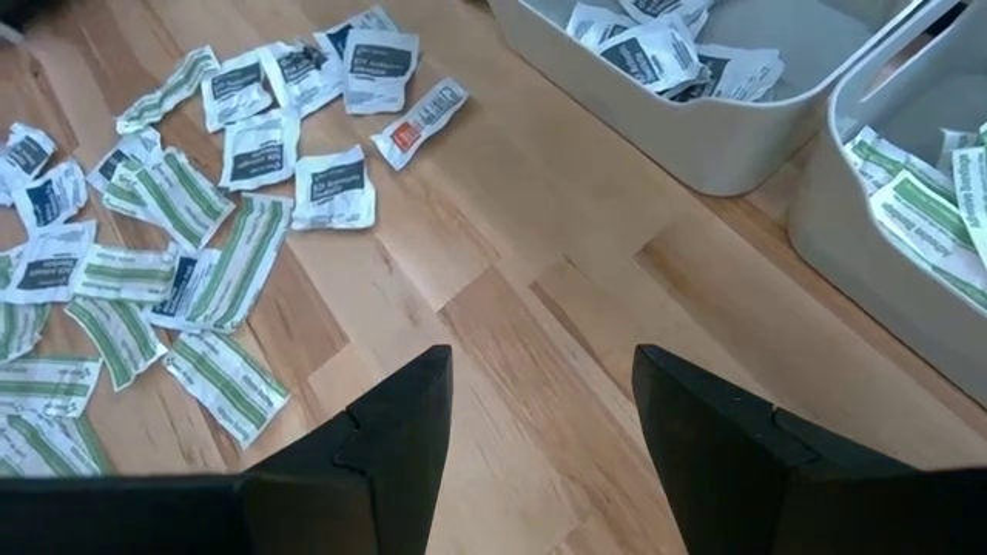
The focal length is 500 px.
**Question:** Which way across the photo must the white sachet at (x=381, y=53) be dragged so that it reaches the green-striped bandage sachet at (x=227, y=295)? Answer right or left.
**Answer:** Left.

**Question:** Across the image, toward the white sachet at (x=381, y=53), which way does the green-and-white strip sachet at (x=224, y=378) need to go? Left or right?
**Answer:** Right.

**Question:** In the image, should the white sachet at (x=381, y=53) move up or down to reach the green-striped bandage sachet at (x=227, y=295)?
**Answer:** Down.

